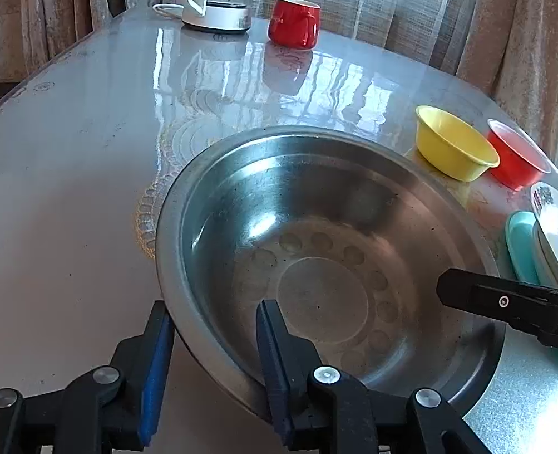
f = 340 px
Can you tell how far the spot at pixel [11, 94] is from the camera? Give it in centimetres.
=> 27.4 centimetres.
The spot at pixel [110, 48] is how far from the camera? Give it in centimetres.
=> 40.8 centimetres.
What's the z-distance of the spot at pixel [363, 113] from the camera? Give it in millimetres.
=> 404 millimetres.
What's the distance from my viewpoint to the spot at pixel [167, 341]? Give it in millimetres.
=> 98 millimetres.
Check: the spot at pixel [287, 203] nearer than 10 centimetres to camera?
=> No.
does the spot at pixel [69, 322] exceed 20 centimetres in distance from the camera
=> No.
